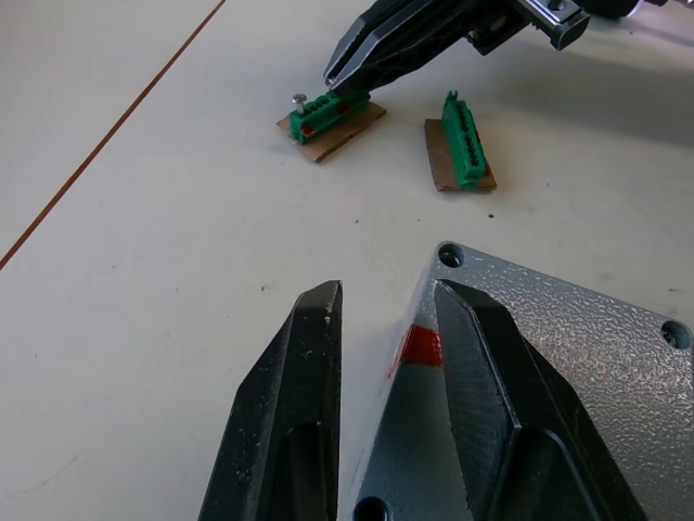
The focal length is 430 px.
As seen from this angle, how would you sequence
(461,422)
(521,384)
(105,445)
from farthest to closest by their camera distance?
(105,445), (461,422), (521,384)

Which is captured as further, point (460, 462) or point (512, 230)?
point (512, 230)

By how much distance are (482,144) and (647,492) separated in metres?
0.164

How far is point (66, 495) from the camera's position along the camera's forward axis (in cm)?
12.4

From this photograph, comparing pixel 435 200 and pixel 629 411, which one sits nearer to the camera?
pixel 629 411

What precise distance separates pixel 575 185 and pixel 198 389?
0.627 ft

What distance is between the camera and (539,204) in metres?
0.199

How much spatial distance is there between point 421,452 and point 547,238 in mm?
133

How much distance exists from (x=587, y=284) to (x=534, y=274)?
2.98 inches

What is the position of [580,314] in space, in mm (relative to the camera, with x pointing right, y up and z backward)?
(62, -15, -113)

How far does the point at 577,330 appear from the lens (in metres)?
0.111

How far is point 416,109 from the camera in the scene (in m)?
0.223

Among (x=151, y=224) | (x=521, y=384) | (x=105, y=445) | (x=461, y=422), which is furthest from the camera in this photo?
(x=151, y=224)

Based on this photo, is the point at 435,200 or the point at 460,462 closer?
the point at 460,462

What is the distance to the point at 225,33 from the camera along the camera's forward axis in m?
0.241

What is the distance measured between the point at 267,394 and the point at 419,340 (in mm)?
45

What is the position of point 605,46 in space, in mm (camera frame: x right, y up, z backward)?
(165, 137, -270)

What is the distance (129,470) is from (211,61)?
198mm

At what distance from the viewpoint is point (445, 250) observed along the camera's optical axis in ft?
0.382

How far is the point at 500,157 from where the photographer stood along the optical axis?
0.211 metres

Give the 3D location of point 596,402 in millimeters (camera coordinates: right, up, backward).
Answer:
(61, -35, -103)

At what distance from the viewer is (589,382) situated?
0.343 feet

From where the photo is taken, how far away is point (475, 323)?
0.256 ft
